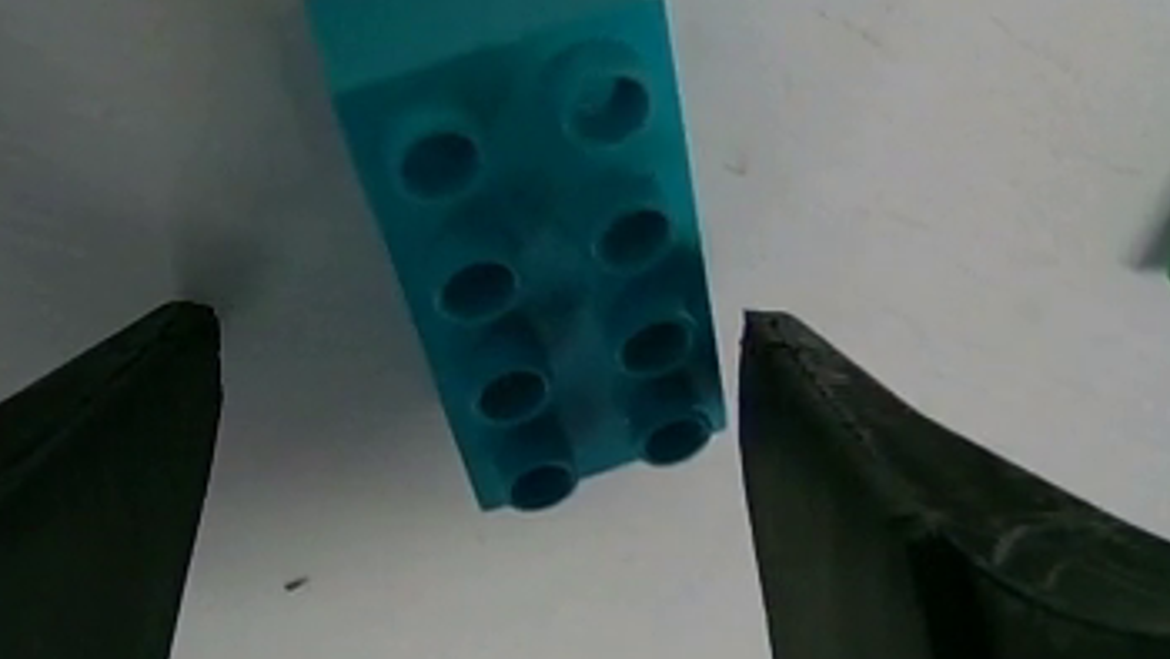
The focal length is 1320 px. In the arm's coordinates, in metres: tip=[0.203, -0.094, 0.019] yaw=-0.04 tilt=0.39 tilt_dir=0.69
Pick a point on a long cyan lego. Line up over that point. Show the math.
Long cyan lego: at (529, 215)
Going straight down, the gripper lands at: (472, 337)
Offset right in the image ≈ 0.003 m
Offset up in the image ≈ 0.026 m
Image right, in the arm's axes = (cos(yaw), sin(yaw)) = (cos(-0.04), sin(-0.04)) = (0.999, -0.040)
Image up, in the arm's axes = (-sin(yaw), cos(yaw)) = (0.040, 0.999)
Move = offset right · image right + offset up · image up = 0.003 · (0.999, -0.040) + 0.026 · (0.040, 0.999) = (0.004, 0.026) m
Target = tip + move = (0.203, -0.094) + (0.004, 0.026) = (0.207, -0.068) m
Length of the move = √(0.004² + 0.026²) = 0.026 m
Lined up before moving (within 0.02 m)? 0.026 ≥ 0.02, so no
